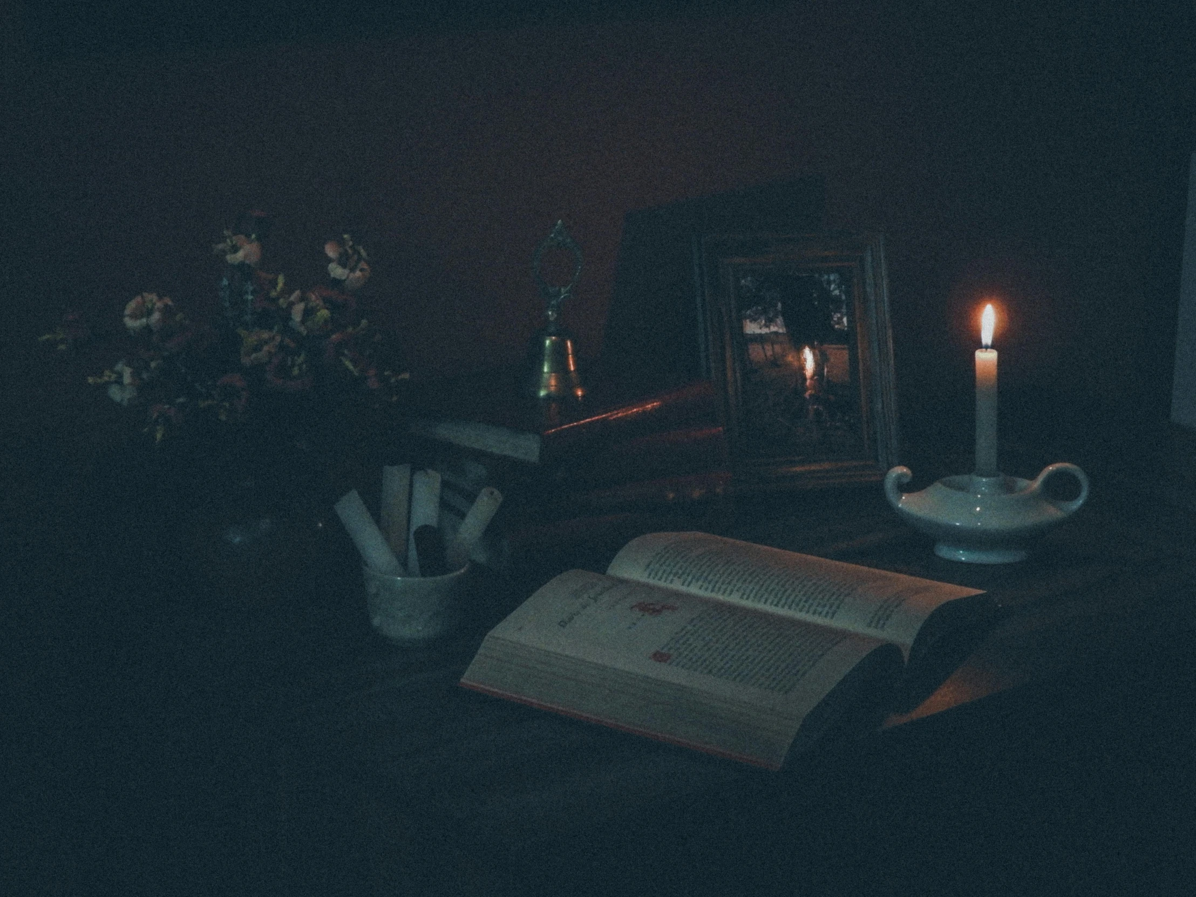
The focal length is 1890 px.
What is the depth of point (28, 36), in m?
1.28
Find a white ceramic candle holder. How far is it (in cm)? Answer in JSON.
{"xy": [983, 512], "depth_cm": 132.5}
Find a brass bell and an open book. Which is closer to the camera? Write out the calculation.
Brass bell: pixel (552, 334), depth ≈ 141.0 cm
Open book: pixel (715, 644), depth ≈ 113.9 cm
Comparison: 113.9 < 141.0
Closer: open book
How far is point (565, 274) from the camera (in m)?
1.58
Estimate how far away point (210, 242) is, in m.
1.38
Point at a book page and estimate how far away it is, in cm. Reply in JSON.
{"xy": [688, 643], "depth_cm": 114.1}
